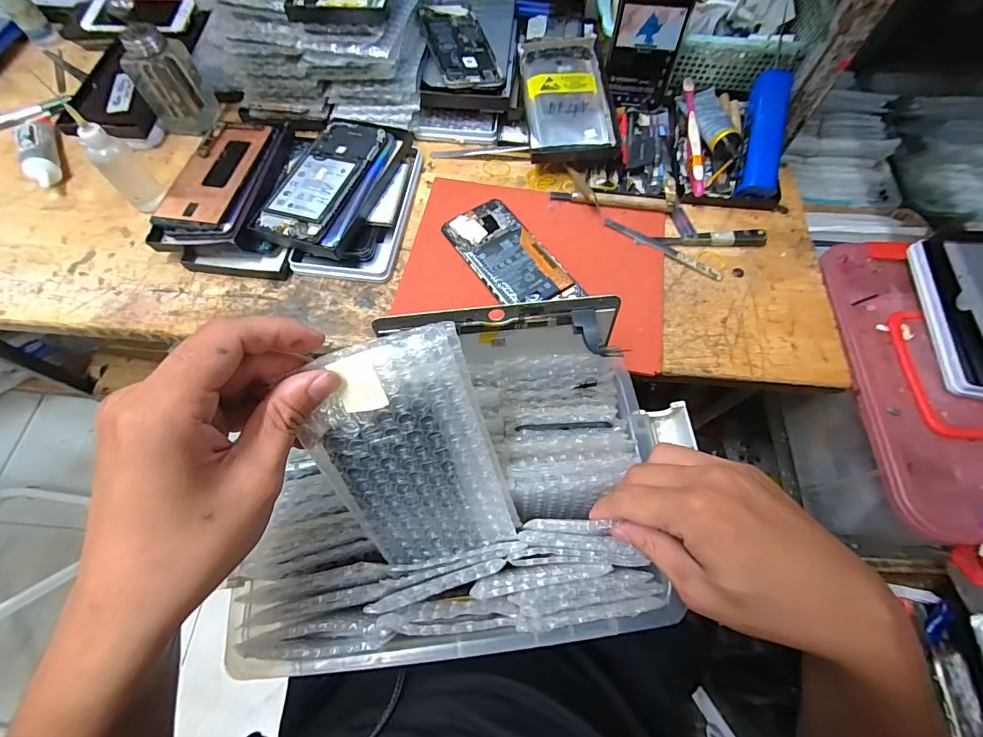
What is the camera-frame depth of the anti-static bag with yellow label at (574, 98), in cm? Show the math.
Opposite edges: (558, 38), (574, 158)
True size parallel to the image plane ≈ 13.9 cm
Size in the image = √((574 - 558)² + (158 - 38)²) = 121 px
Focal length ≈ 420 px
Depth = focal length · true size / size in the image = 420 · 13.9 / 121 = 48.2 cm
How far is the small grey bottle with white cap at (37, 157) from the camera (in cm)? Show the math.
Opposite edges: (31, 121), (45, 189)
True size parallel to the image plane ≈ 7.8 cm
Size in the image = √((45 - 31)² + (189 - 121)²) = 69 px
Depth = focal length · true size / size in the image = 420 · 7.8 / 69 = 47.5 cm
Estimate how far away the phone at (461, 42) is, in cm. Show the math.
Opposite edges: (443, 5), (476, 88)
True size parallel to the image plane ≈ 10.3 cm
Size in the image = √((476 - 443)² + (88 - 5)²) = 89 px
Depth = focal length · true size / size in the image = 420 · 10.3 / 89 = 48.6 cm
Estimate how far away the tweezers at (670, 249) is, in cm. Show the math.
Opposite edges: (603, 220), (722, 278)
True size parallel to the image plane ≈ 13.6 cm
Size in the image = √((722 - 603)² + (278 - 220)²) = 132 px
Depth = focal length · true size / size in the image = 420 · 13.6 / 132 = 43.3 cm
